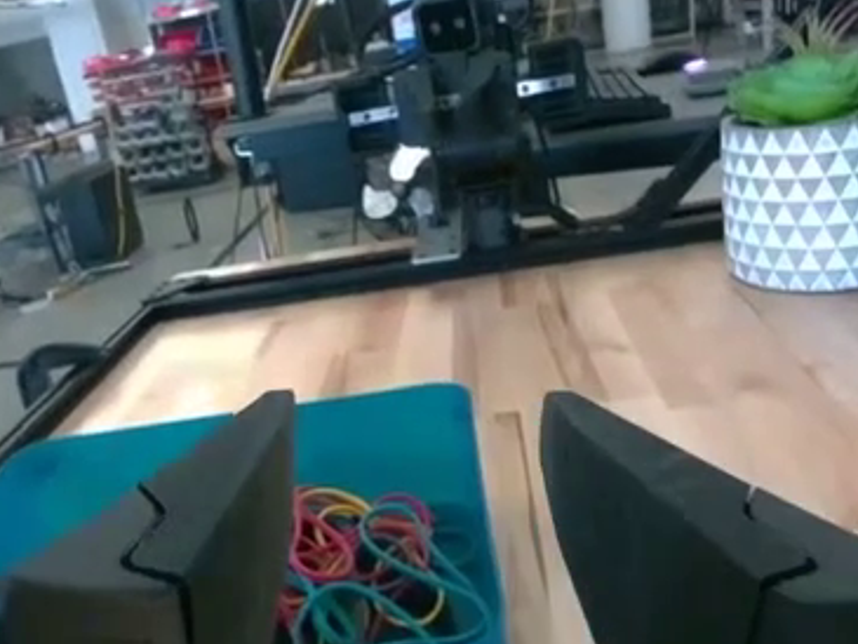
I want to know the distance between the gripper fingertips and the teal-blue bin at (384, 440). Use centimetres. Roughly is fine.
That's about 30 centimetres.
